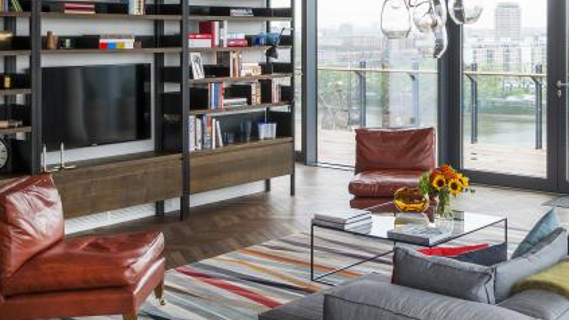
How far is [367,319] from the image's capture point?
3.43 meters

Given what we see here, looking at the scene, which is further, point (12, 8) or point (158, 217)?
point (158, 217)

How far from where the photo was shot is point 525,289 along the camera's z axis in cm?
355

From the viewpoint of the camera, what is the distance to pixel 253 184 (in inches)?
356

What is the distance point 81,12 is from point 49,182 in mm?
2229

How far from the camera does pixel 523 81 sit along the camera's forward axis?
8.93 m

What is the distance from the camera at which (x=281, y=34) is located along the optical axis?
8.86 meters

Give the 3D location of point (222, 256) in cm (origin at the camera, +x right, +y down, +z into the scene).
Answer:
(-41, 65, 656)

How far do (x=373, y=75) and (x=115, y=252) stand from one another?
18.4ft

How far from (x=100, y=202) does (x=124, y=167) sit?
0.33m

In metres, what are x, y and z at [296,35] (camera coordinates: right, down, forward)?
(0.14, -1.37, 10.68)

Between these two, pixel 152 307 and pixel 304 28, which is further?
pixel 304 28

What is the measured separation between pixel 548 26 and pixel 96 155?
4158 millimetres

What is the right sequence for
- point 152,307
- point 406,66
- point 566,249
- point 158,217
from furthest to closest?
point 406,66, point 158,217, point 152,307, point 566,249

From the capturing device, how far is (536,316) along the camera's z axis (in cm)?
325

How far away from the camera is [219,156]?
323 inches

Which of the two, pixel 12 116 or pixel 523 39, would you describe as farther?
pixel 523 39

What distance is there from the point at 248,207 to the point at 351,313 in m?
4.84

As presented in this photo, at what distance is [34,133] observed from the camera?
686 cm

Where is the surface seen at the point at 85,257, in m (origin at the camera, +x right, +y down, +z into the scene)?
(-0.98, 0.48, 4.87)

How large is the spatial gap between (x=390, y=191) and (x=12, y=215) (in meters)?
3.01

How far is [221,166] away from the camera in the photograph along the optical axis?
8.23 m

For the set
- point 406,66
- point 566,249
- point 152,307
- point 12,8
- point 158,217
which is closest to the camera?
point 566,249
